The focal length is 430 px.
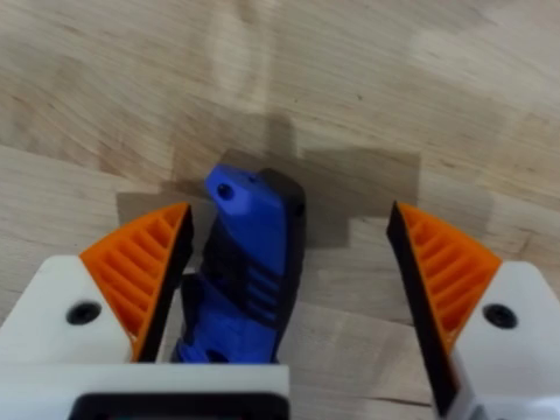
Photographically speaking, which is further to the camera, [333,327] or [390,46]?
[333,327]

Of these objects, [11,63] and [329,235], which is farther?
[329,235]

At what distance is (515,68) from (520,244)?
10.2 cm

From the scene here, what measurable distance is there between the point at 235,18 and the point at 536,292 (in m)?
0.164

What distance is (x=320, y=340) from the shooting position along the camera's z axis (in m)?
0.265

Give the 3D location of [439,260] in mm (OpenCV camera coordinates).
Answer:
(55, 18, 147)

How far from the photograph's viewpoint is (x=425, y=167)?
0.734 ft

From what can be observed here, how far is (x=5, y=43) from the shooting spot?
0.189 metres

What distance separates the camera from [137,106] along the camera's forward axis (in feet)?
0.671

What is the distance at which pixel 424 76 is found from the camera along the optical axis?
213 millimetres

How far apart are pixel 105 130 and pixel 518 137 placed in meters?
0.215

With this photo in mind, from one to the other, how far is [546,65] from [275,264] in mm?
172

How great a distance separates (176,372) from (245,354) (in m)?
0.095

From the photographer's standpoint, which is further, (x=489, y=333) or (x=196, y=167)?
(x=196, y=167)

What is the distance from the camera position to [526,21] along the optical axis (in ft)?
0.683

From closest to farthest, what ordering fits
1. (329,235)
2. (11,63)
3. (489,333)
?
1. (489,333)
2. (11,63)
3. (329,235)

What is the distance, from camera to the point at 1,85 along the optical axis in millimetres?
195

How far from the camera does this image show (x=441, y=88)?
0.216 metres

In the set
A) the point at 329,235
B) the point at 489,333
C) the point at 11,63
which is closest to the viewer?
the point at 489,333

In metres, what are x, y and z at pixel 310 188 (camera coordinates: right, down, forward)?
(0.016, -0.011, 0.223)

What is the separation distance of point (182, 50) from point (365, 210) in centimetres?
12.3

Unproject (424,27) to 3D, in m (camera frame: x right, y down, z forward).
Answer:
(0.070, -0.089, 0.205)

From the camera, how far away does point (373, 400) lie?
29.2cm
